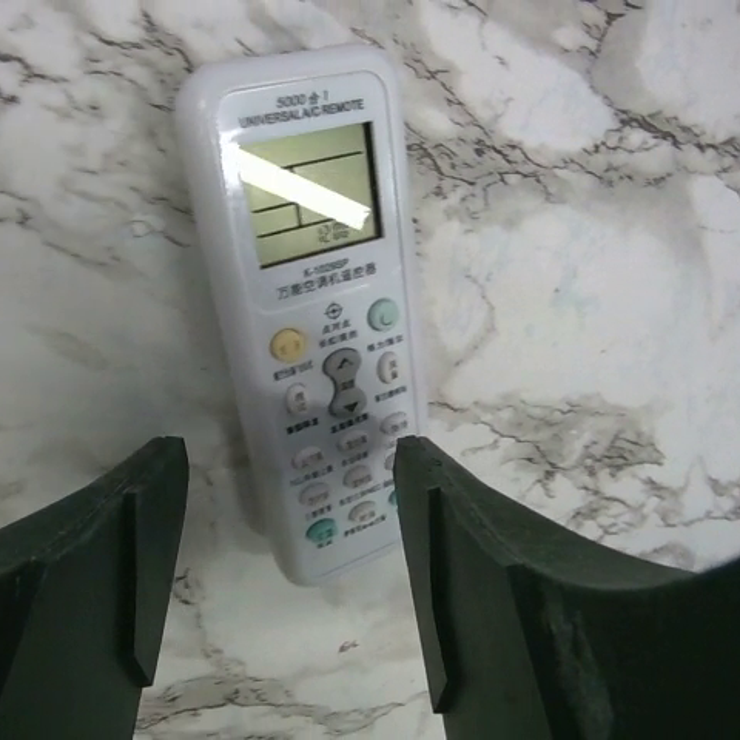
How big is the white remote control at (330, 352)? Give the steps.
True size ~ 12.8 cm
Edges: (279, 55), (366, 559)
Size in pixels = sqrt((366 - 279)**2 + (559 - 55)**2) = 511 px
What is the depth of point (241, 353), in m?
0.14
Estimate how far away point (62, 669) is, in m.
0.08
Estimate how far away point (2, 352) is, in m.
0.13
